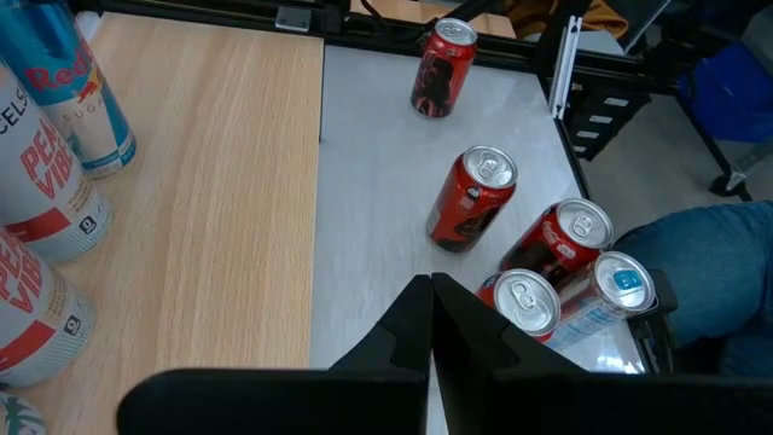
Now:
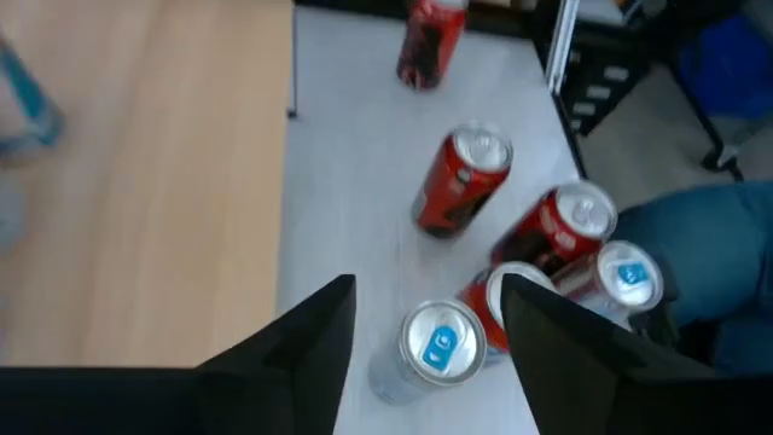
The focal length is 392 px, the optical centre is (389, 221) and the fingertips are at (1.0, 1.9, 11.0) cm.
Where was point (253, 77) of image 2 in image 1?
[292, 108]
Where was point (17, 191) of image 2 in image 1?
[105, 200]
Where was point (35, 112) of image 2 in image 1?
[119, 137]
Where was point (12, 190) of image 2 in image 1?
[103, 199]
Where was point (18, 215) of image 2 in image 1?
[103, 221]
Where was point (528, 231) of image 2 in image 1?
[532, 243]
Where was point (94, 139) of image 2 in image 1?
[161, 158]
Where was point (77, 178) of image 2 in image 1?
[148, 190]
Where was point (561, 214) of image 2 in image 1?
[561, 227]
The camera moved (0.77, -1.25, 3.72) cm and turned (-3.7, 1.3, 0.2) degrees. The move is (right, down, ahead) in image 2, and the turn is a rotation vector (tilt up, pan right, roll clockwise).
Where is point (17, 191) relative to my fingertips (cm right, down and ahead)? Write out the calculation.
In image 1: (105, 200)
Lens distortion: small
With the camera's turn undone = (105, 200) rotated by (3.7, -1.3, -0.2) degrees = (89, 175)
Disparity in x = 89 - 17 = 72 px
Pixels from centre = 89 - 389 = -300 px
Depth = (focal length * move right - pixels from centre * move ahead) / disparity = (392 * 0.77 - (-300) * 3.72) / 72 = (301.84 - (-1116)) / 72 = 1417.84 / 72 = 19.7 cm
Right of the camera: about -19.0 cm
Down from the camera: about -1.5 cm
Offset = (right, down, depth) - fingertips = (-19.0, -1.5, 19.7) - (1.0, 1.9, 11.0) = (-20.0, -3.4, 8.7) cm
Is that point where the fingertips would close? no
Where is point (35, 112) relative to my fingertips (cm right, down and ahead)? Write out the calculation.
In image 1: (119, 137)
Lens distortion: small
With the camera's turn undone = (119, 137) rotated by (3.7, -1.3, -0.2) degrees = (101, 109)
Disparity in x = 101 - 35 = 66 px
Pixels from centre = 101 - 389 = -288 px
Depth = (focal length * move right - pixels from centre * move ahead) / disparity = (392 * 0.77 - (-288) * 3.72) / 66 = (301.84 - (-1071.36)) / 66 = 1373.2 / 66 = 20.8 cm
Right of the camera: about -19.1 cm
Down from the camera: about -5.8 cm
Offset = (right, down, depth) - fingertips = (-19.1, -5.8, 20.8) - (1.0, 1.9, 11.0) = (-20.1, -7.7, 9.8) cm
Is that point where the fingertips would close? no
